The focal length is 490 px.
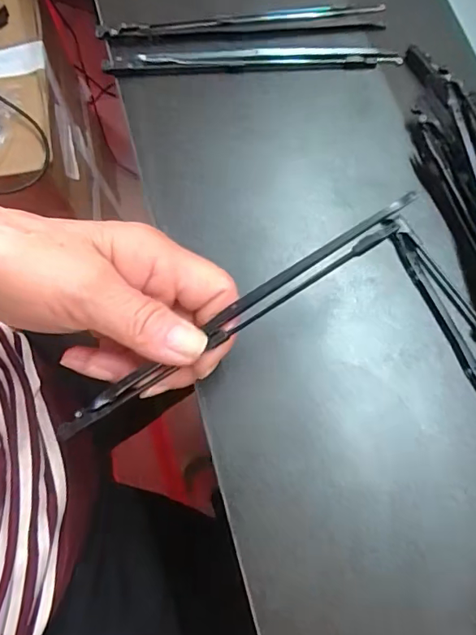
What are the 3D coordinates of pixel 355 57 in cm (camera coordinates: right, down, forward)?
(7.6, -17.0, 32.0)

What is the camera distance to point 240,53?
32.1 centimetres

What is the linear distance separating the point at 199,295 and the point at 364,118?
18.3 cm

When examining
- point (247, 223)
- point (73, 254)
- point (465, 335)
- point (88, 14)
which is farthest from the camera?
point (88, 14)

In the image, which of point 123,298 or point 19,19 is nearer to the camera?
point 123,298

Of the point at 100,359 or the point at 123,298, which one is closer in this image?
the point at 123,298

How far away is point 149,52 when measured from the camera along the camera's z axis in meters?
0.320

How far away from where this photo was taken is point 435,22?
39.0 centimetres

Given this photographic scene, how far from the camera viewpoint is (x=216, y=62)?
32.2 centimetres

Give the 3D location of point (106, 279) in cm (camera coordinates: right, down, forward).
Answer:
(-5.4, -1.6, 20.4)

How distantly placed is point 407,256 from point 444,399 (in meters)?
0.082

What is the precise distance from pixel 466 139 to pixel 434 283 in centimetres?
8.4

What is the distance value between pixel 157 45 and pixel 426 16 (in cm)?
22.6

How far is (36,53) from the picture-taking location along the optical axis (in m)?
0.665

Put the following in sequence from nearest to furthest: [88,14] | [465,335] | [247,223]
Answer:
[465,335] < [247,223] < [88,14]

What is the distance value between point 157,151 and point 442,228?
0.202 meters

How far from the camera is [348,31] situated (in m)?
0.327

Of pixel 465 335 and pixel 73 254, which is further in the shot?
pixel 465 335

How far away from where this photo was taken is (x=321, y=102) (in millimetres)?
324

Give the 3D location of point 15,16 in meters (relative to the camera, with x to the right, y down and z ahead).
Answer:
(-0.314, -0.423, 0.691)

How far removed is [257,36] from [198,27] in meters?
0.040

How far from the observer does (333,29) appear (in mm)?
329

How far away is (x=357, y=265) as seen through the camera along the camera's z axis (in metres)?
0.278
